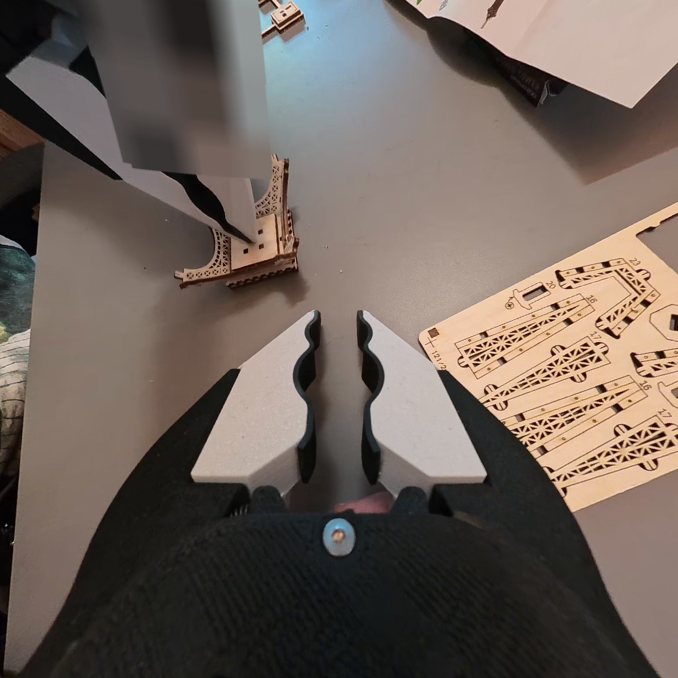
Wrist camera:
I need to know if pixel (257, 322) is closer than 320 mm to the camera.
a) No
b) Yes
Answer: b
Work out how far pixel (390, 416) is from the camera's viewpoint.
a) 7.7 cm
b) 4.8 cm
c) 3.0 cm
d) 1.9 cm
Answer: a
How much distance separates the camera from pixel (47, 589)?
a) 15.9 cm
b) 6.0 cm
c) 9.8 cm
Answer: a
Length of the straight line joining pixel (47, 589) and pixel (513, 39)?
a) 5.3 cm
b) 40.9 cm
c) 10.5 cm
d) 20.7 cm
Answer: b
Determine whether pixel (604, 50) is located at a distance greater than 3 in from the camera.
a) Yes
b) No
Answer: a
